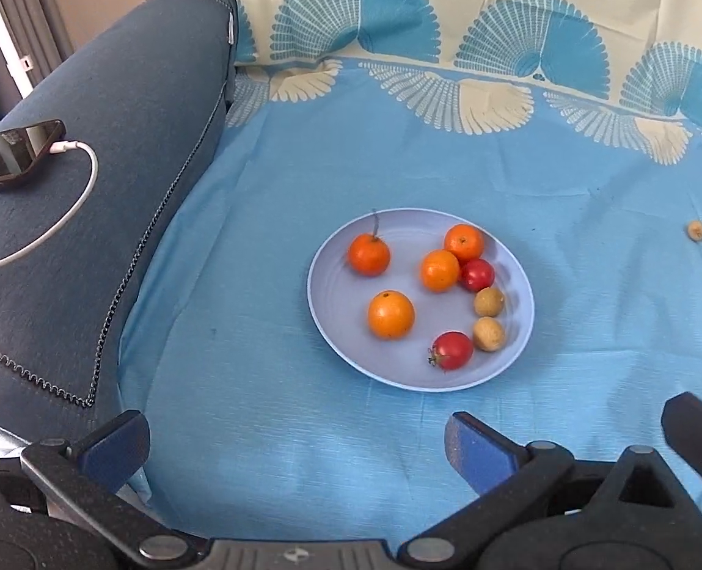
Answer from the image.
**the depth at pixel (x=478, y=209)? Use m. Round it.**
0.47 m.

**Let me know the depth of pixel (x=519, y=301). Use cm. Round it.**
37 cm.

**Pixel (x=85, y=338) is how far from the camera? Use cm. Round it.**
29 cm.

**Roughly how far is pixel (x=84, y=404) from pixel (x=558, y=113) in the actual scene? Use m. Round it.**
0.68 m.

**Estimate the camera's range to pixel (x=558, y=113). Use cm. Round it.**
59 cm.

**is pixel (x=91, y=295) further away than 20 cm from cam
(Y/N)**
Y.

